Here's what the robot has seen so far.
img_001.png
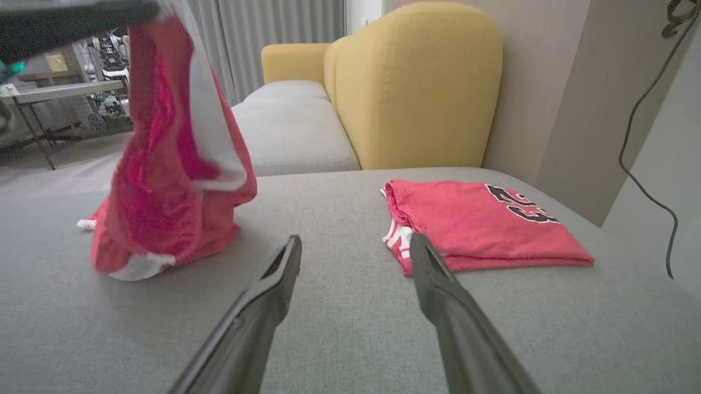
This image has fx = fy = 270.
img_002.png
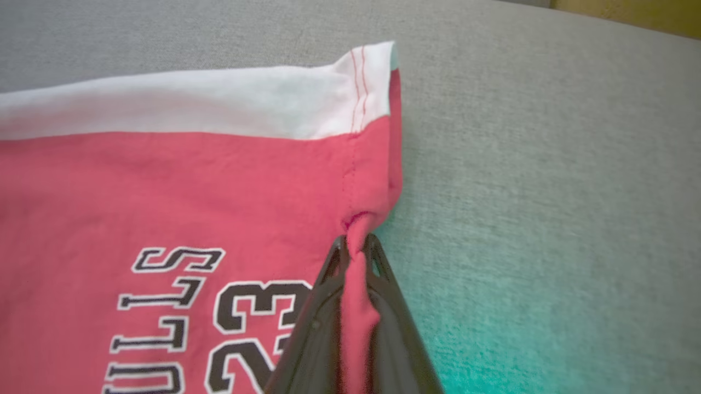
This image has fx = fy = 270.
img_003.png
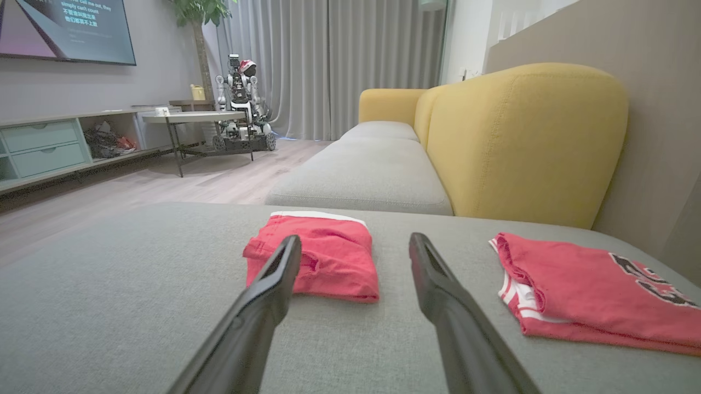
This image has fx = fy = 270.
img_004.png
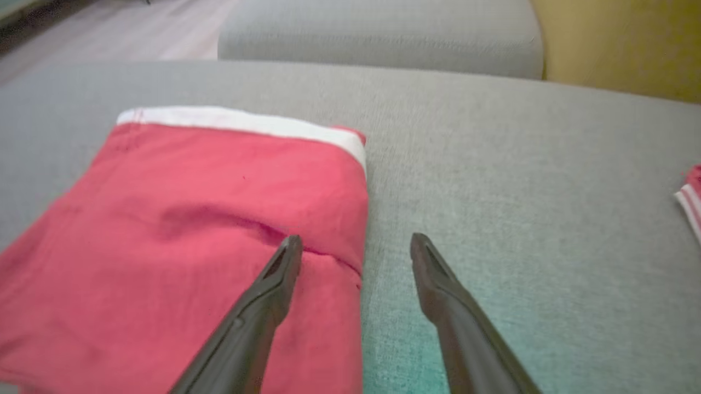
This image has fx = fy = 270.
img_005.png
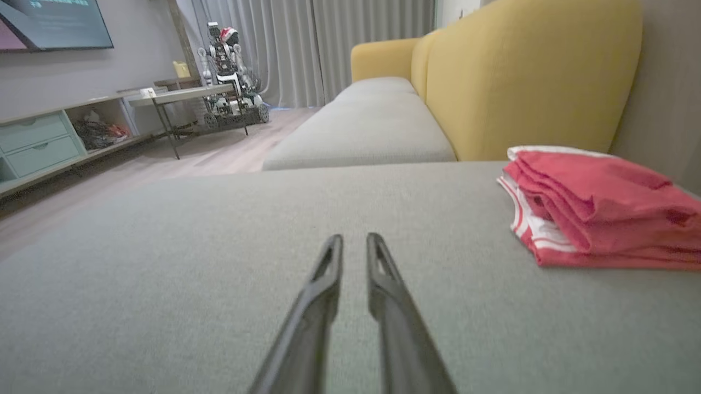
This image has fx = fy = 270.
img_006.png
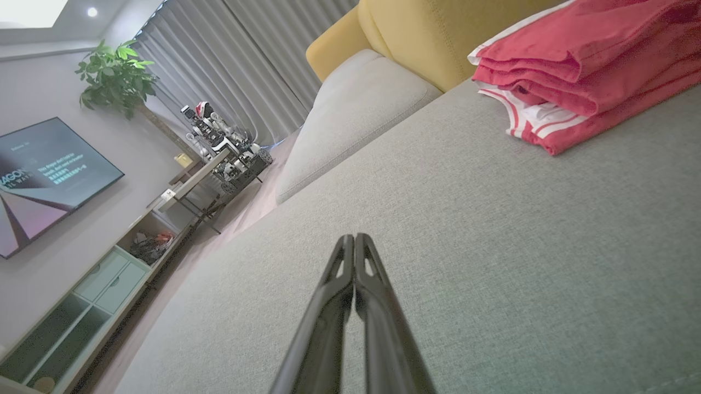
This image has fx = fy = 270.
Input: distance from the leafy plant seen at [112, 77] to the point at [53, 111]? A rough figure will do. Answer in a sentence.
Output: In the real scene, the leafy plant seen at [112, 77] and the point at [53, 111] are separated by 28 inches, point to point.
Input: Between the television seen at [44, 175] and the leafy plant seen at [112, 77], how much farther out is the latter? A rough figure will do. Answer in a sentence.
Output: In this image, the leafy plant seen at [112, 77] is behind the television seen at [44, 175] by roughly 32 inches.
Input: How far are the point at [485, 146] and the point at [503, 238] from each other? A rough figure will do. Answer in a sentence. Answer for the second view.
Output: distance from the point at [485, 146] to the point at [503, 238] is roughly 2 inches
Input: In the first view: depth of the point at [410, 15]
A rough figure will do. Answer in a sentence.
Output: Along the camera's viewing axis, the point at [410, 15] is 23 inches out.
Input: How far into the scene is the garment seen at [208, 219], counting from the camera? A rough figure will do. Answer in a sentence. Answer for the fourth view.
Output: The distance between the camera and the garment seen at [208, 219] comes out to 5 inches.
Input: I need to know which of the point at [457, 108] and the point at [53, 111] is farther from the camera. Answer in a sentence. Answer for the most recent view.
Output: Ranking the point at [457, 108] and the point at [53, 111] by depth, the farther comes out as the point at [53, 111].
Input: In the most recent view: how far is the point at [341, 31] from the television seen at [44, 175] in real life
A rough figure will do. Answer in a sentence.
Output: Taking depth into account, the television seen at [44, 175] and the point at [341, 31] are 110 inches apart.
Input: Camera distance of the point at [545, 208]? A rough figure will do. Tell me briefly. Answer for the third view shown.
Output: The point at [545, 208] is at a depth of 25 inches.
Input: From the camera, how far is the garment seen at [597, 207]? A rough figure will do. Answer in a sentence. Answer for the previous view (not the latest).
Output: Relative to the camera, the garment seen at [597, 207] sits at a depth of 9 inches.
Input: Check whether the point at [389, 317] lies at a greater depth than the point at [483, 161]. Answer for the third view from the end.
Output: No.
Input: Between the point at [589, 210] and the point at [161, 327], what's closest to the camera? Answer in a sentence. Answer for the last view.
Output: Checking the point at [589, 210] against the point at [161, 327], the one with less depth is the point at [589, 210].
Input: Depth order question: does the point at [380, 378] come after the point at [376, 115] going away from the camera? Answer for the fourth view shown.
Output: No.
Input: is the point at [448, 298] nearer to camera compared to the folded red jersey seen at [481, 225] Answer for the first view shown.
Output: Yes.
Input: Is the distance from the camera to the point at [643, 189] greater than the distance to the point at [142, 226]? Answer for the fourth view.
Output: Yes.
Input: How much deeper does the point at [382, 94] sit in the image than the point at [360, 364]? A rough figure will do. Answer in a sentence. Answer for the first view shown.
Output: The front-to-back separation from the point at [360, 364] back to the point at [382, 94] is 16 inches.
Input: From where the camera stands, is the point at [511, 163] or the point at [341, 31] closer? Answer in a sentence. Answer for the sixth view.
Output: Looking at the point at [511, 163] and the point at [341, 31], what sits nearer the lens is the point at [511, 163].
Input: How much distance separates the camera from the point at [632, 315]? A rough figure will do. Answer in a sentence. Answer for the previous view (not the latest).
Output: The point at [632, 315] lies at roughly 8 inches from the camera.
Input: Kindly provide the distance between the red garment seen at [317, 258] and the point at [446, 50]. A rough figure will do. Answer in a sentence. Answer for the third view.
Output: In the real scene, the red garment seen at [317, 258] and the point at [446, 50] are separated by 144 inches, point to point.
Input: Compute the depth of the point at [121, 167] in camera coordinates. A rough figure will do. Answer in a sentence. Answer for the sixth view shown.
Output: In camera coordinates, the point at [121, 167] has a depth of 109 inches.
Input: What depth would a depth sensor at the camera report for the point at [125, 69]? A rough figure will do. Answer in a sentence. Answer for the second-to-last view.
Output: The estimated depth of the point at [125, 69] from the camera is 101 inches.
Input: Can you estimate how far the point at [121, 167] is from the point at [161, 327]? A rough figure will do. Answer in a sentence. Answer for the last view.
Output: Taking depth into account, the point at [161, 327] and the point at [121, 167] are 121 inches apart.
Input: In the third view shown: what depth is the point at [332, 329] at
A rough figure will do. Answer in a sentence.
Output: Measured from the camera, the point at [332, 329] is 11 inches away.
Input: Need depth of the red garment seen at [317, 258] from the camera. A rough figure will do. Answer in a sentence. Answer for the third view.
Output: The camera sees the red garment seen at [317, 258] at a depth of 12 inches.
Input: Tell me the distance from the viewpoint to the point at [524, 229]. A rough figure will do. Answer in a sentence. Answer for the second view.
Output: Measured from the camera, the point at [524, 229] is 5 inches away.
